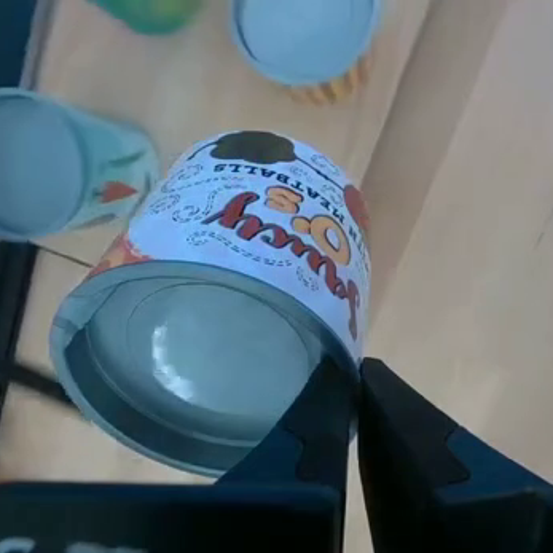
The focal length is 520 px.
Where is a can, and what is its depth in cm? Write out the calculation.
Location: (219, 301)
Endpoints: (126, 443), (344, 175)
Apparent span = sqrt((344 - 126)^2 + (443 - 175)^2) = 345 px
Physical span ≈ 8.4 cm
Distance = focal length * physical span / apparent span = 520 * 8.4 / 345 = 12.7 cm
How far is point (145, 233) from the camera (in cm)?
10.1
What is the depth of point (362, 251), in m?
0.124
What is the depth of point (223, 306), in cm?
12.2
